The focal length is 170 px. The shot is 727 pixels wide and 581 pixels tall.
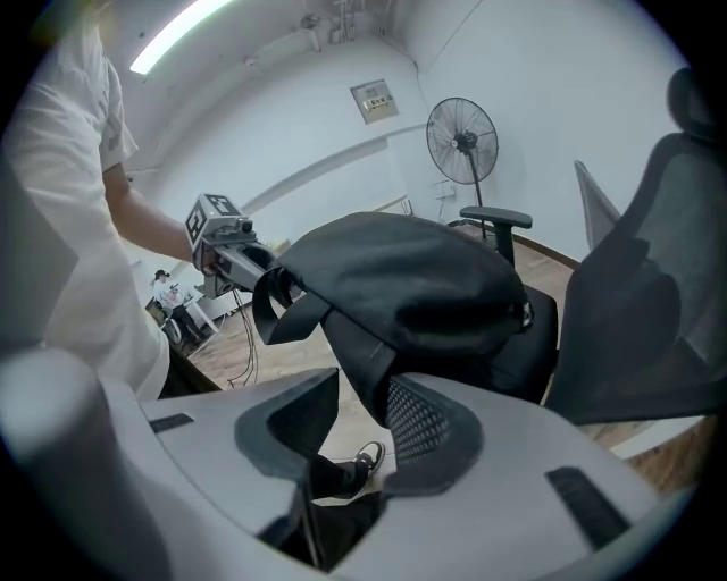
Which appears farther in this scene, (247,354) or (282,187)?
(282,187)

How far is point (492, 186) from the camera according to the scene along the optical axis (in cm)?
138.9

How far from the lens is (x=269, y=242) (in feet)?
7.780

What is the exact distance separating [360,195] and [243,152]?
69.07 inches

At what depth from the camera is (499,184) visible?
1.285 meters

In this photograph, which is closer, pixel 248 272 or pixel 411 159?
pixel 248 272

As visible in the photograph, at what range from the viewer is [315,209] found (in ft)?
7.187

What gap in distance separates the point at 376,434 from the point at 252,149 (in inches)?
123.36

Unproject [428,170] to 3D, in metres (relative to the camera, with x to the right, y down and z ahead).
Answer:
(0.844, -1.538, 1.933)

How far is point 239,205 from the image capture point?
79.54 inches

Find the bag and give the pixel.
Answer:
[410,278]

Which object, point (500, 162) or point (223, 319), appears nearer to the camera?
point (500, 162)

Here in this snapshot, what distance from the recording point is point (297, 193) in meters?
2.069

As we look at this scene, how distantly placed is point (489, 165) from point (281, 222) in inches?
99.62

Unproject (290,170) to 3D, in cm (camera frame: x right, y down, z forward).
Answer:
(-96.9, -150.9, 186.8)

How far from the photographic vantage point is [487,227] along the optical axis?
176.5 centimetres

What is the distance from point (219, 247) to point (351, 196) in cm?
226.2

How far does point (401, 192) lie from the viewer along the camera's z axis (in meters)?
2.115
